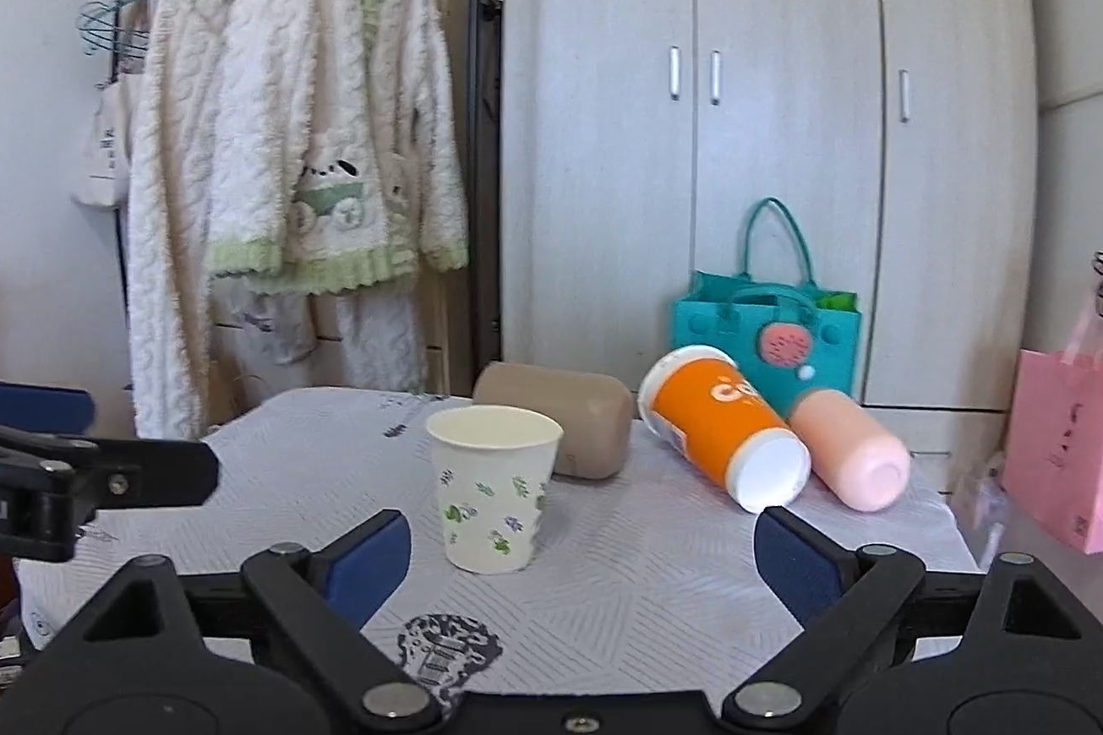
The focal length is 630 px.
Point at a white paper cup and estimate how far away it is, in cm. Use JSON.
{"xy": [494, 456], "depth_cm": 30.8}
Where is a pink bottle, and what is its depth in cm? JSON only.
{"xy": [860, 460], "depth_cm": 38.9}
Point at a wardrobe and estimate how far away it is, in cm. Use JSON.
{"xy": [748, 6], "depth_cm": 94.4}
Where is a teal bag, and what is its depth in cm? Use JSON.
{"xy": [790, 338], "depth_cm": 88.9}
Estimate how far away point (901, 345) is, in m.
1.084
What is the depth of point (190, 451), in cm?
14.8
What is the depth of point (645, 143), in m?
1.048
